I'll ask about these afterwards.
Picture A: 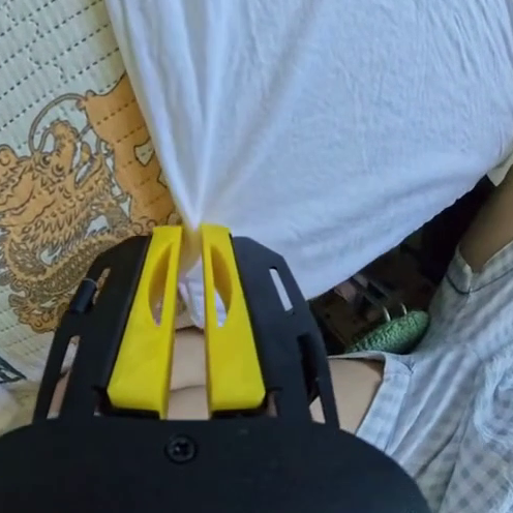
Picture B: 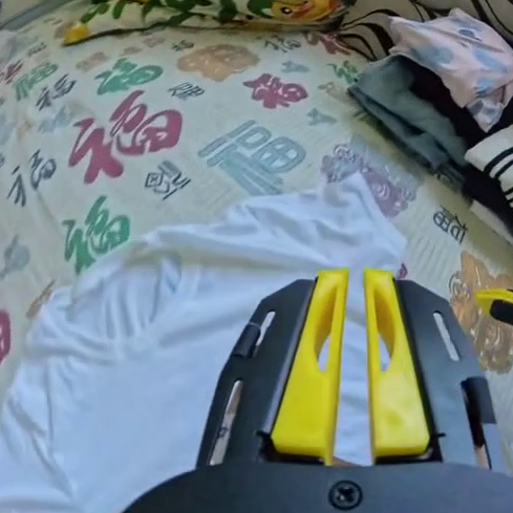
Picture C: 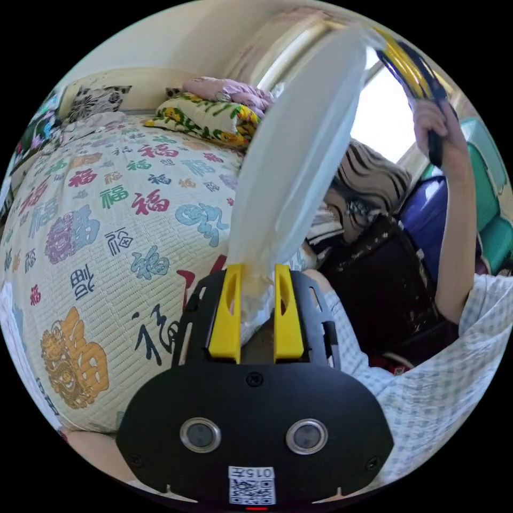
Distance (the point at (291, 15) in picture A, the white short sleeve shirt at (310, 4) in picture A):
1.7 centimetres
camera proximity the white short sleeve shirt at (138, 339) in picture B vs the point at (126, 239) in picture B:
The white short sleeve shirt at (138, 339) in picture B
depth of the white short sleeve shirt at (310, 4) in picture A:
14.0 centimetres
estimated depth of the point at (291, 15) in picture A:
14.0 centimetres
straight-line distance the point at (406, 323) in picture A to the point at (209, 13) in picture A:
45.2 centimetres
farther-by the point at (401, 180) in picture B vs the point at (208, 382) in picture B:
16.4 centimetres
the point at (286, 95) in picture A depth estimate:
16.8 centimetres
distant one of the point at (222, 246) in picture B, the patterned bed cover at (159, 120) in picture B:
The patterned bed cover at (159, 120) in picture B
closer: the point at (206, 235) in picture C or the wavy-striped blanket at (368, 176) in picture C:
The point at (206, 235) in picture C
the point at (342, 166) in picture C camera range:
76.9 centimetres
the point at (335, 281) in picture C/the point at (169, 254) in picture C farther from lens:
The point at (335, 281) in picture C
